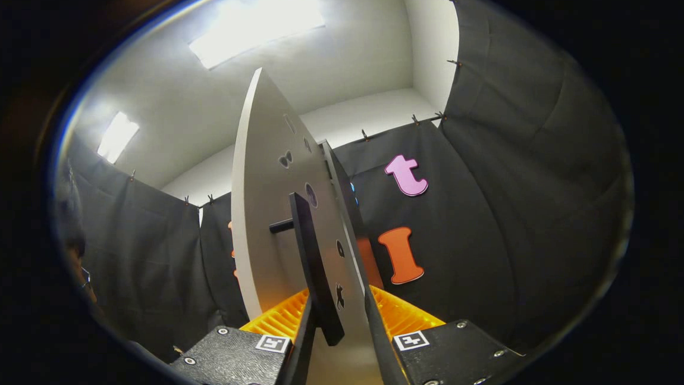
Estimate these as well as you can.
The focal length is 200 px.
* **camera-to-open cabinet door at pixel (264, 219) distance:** 13.9 cm.
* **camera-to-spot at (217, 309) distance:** 68.2 cm.
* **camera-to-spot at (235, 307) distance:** 68.5 cm.
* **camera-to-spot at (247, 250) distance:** 10.7 cm.
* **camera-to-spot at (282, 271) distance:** 13.0 cm.
